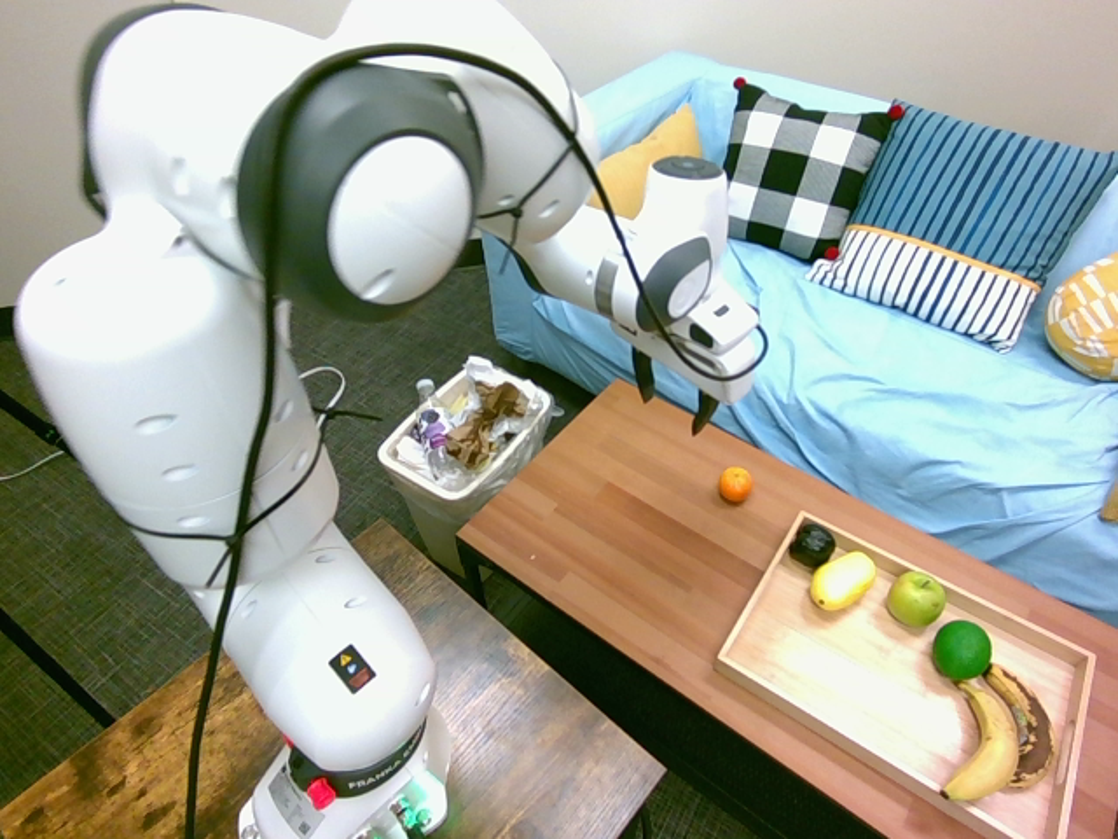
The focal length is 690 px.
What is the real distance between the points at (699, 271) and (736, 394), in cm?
17.6
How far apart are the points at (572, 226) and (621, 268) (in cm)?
7.6
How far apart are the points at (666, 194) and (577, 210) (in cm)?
21.1
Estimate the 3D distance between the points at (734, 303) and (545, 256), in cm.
22.3
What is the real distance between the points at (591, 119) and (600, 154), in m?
0.02
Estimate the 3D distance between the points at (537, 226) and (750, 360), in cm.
37.9
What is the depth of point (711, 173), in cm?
67.7
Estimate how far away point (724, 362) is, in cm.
76.3
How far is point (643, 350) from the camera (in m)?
0.90
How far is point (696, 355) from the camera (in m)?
0.81
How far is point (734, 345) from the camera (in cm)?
76.6
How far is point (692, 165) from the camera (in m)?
0.69
